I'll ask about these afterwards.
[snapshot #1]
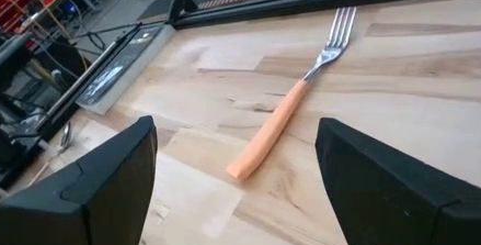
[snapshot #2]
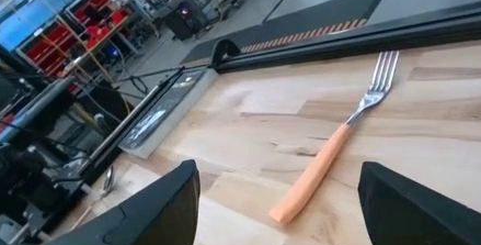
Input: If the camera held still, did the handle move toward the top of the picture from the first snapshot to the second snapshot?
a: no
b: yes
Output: a
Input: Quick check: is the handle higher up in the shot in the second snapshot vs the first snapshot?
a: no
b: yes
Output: a
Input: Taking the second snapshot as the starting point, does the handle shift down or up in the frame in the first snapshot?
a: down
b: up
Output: b
